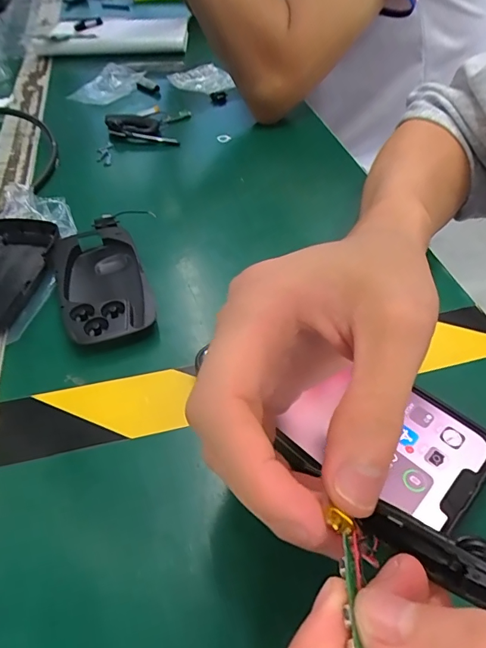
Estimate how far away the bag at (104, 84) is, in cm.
51.7
